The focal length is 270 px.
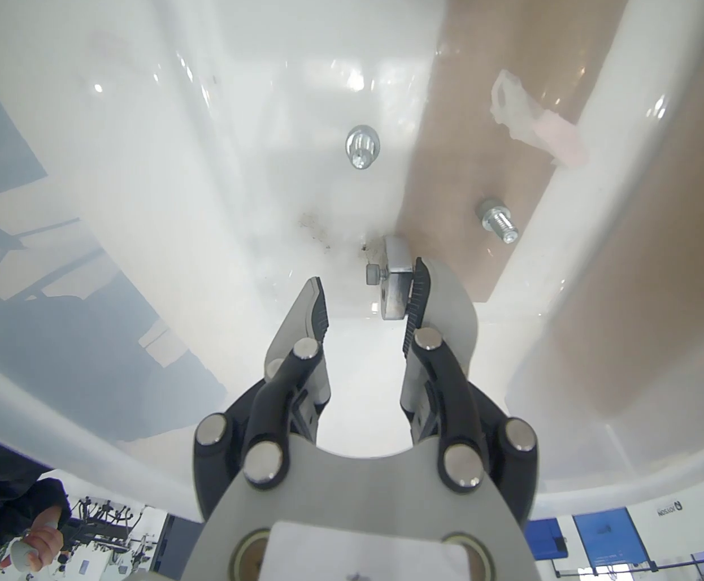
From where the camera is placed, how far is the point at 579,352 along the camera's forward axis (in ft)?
0.487

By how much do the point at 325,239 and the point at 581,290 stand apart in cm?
14.3

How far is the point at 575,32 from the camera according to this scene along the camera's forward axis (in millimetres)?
75

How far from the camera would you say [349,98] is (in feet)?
0.299

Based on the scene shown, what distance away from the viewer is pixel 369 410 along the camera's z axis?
0.868 feet

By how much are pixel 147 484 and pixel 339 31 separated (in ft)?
0.494

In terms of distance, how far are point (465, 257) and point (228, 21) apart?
13.4 centimetres

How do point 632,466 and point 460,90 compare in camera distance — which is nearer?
point 460,90

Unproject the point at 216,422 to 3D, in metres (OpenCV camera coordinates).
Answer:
(-0.035, 0.035, 0.072)

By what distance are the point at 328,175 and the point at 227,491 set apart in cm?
10.6

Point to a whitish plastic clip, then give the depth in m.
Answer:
(535, 120), 0.094 m

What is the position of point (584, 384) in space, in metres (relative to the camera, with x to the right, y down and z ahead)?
(0.129, 0.052, 0.143)

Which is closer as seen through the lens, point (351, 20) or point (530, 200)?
point (351, 20)

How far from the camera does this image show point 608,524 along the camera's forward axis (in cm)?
306.9

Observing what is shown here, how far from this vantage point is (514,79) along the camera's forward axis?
0.281 feet

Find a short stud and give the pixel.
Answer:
[391,278]

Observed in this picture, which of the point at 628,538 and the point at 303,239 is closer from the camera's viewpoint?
the point at 303,239

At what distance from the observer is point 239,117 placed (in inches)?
3.74

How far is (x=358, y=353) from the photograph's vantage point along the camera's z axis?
0.199 meters
